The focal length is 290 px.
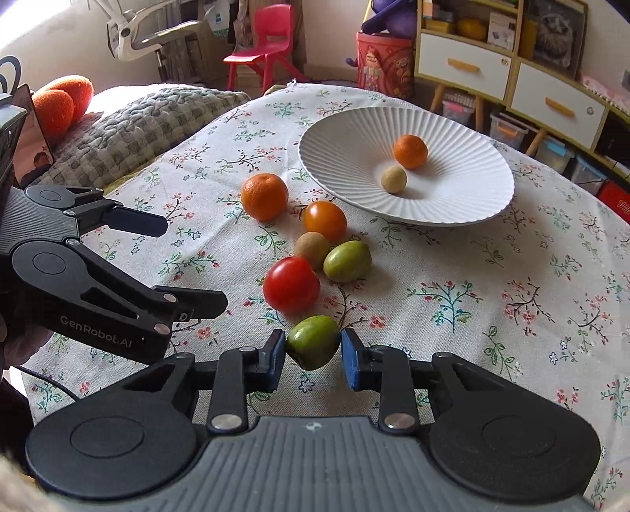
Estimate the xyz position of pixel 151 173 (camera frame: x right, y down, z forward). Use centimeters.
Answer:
(-20.3, -12.0, 31.8)

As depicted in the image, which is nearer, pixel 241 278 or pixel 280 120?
pixel 241 278

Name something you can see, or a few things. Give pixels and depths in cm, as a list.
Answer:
- white plate [343, 130]: 29.2 cm
- tablecloth [492, 315]: 18.1 cm
- red tomato [291, 284]: 18.0 cm
- orange tomato [325, 221]: 21.9 cm
- pale round fruit [393, 179]: 24.6 cm
- green fruit [313, 342]: 13.4 cm

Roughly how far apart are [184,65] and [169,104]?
172.3 cm

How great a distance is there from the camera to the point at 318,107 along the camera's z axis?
388mm

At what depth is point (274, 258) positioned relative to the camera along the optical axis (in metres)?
0.225

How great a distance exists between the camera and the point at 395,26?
84.9 cm

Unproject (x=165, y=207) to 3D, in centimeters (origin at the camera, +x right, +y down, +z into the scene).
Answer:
(-15.2, -6.3, 27.3)

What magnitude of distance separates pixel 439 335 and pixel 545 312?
103mm

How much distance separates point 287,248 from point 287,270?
0.052 m

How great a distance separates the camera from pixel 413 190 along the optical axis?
261mm

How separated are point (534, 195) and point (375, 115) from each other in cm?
21.6

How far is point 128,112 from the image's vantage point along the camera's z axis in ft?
1.140

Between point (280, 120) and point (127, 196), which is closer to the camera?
point (127, 196)

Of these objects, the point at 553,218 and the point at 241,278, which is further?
the point at 553,218

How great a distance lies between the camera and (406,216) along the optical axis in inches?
7.75

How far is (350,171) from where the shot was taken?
26.5cm

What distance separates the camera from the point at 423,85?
1.040m
